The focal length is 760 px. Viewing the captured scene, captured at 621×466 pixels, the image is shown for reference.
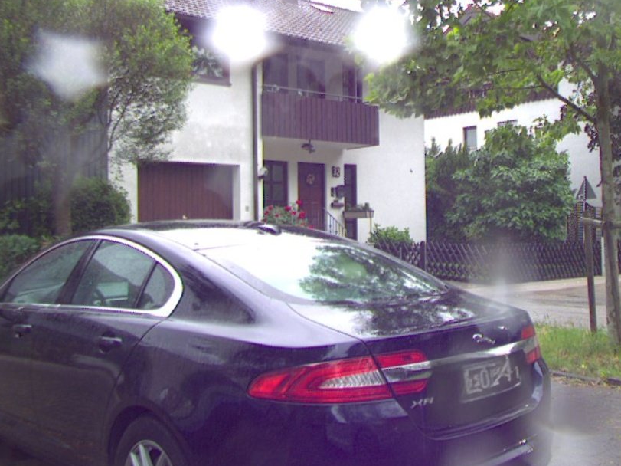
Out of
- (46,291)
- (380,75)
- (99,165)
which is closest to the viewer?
(46,291)

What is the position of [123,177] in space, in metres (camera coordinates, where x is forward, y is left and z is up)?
(15.49, 3.76, 1.09)

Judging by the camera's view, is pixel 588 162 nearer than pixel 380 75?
No

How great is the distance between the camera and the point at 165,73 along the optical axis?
12703mm

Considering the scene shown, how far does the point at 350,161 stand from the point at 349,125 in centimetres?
203

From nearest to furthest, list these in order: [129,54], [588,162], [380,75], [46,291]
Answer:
1. [46,291]
2. [380,75]
3. [129,54]
4. [588,162]

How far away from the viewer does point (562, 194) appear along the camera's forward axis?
63.1ft

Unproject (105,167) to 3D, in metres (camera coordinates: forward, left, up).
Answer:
(13.45, 3.59, 1.11)

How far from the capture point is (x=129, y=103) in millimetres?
12789

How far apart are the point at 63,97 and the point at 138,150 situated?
1881 mm

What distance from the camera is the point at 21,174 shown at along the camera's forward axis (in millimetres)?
14319

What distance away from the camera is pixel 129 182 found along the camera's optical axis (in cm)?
1555

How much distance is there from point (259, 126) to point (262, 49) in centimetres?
276

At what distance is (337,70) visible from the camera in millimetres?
20601

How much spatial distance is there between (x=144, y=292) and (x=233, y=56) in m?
14.2

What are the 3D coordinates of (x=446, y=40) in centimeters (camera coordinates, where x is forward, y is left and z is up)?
(694, -126, 172)

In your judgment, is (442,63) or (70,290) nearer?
(70,290)

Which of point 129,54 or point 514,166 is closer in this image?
point 129,54

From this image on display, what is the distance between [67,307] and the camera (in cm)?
465

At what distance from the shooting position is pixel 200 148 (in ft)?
54.3

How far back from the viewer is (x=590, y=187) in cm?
2592

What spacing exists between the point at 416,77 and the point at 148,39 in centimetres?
531

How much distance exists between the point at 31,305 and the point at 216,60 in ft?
47.5
